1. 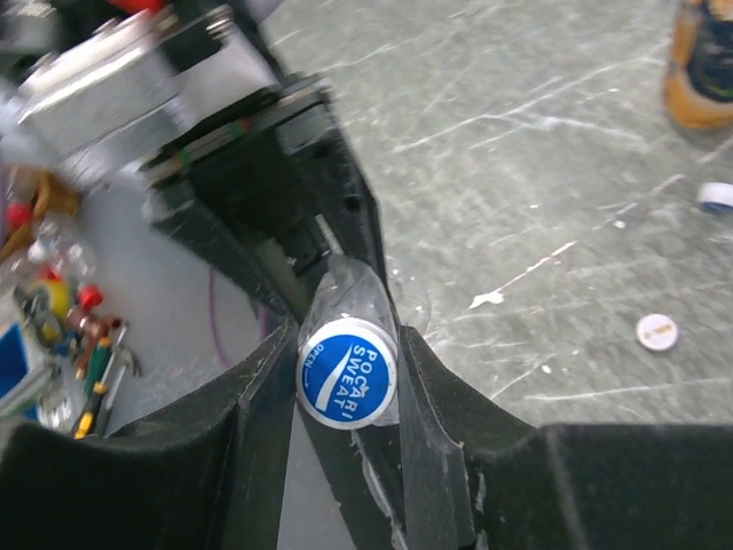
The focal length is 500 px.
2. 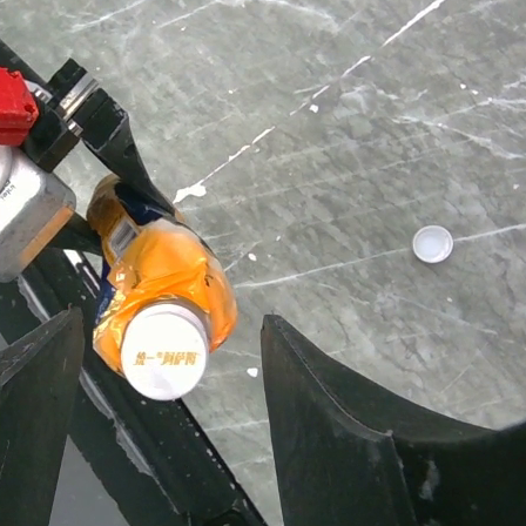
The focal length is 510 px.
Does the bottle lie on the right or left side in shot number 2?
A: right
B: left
B
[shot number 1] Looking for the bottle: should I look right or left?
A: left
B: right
B
